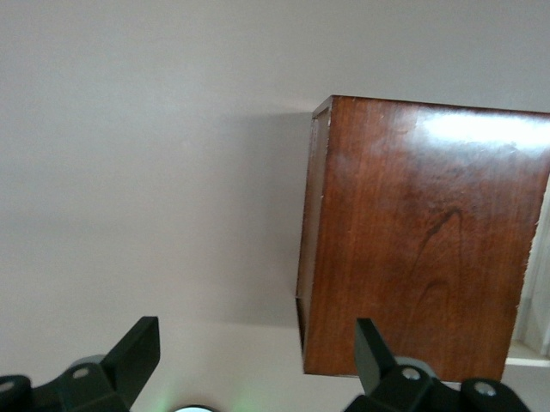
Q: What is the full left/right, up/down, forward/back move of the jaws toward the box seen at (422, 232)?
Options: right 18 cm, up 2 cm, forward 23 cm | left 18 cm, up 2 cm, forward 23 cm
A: right 18 cm, up 2 cm, forward 23 cm
